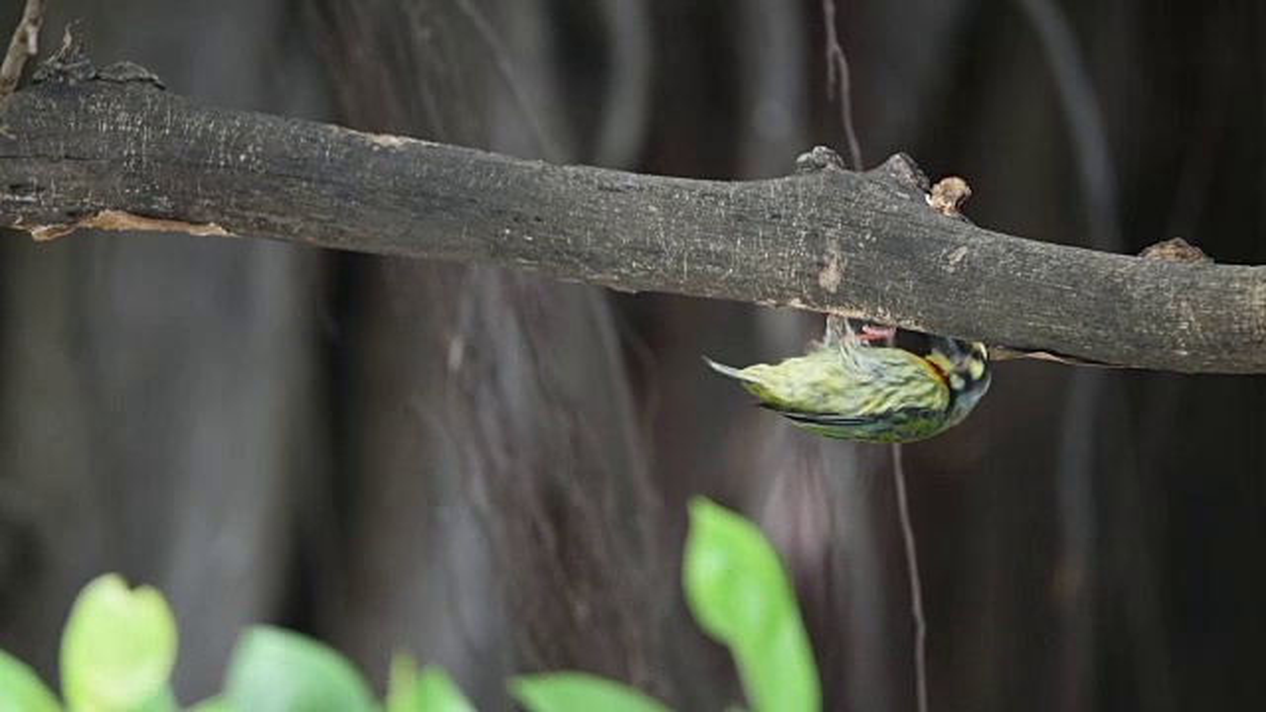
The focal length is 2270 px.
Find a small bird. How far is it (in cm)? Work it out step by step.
Position in the image: (871, 386)
Edge pixels: (705, 360), (988, 386)
Size in the image = √((988 - 705)² + (386 - 360)²) = 284 px
Physical size ≈ 14.5 cm
Depth = focal length × physical size / size in the image = 2270 × 14.5 / 284 = 115.9 cm
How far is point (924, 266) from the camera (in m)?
1.02
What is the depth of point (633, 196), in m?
1.04
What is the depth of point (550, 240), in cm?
103.8
